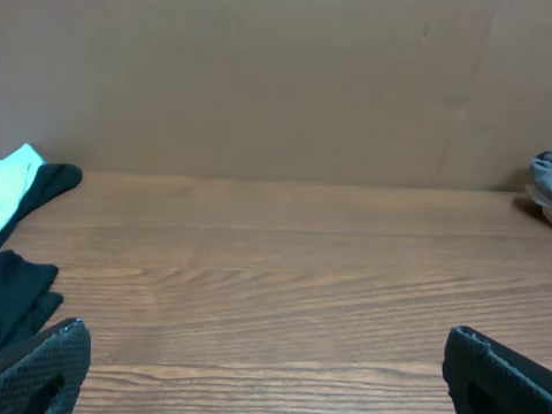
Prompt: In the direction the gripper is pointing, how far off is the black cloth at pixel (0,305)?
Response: The forward distance from the fingertips along the tool axis to the black cloth at pixel (0,305) is 6.4 in.

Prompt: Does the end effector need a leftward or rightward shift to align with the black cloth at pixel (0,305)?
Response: To grasp the black cloth at pixel (0,305), the jaws have to slide left.

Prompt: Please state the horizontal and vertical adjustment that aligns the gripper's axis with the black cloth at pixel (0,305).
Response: The alignment correction needed for the black cloth at pixel (0,305) in gripper coordinates is 8.5 in to the left and 5.1 in down.

